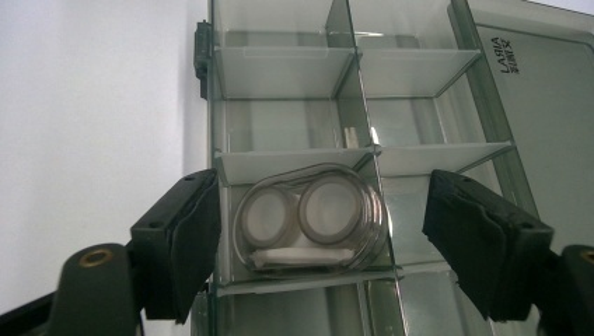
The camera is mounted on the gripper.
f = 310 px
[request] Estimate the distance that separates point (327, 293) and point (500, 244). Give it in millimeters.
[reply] Approximately 95 mm.
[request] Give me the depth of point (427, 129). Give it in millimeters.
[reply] Approximately 178 mm.
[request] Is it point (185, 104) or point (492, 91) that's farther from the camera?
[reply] Point (185, 104).
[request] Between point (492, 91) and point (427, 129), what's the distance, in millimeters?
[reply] Approximately 41 mm.
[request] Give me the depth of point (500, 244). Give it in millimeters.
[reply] Approximately 62 mm.
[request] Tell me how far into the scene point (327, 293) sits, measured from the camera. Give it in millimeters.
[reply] Approximately 142 mm.
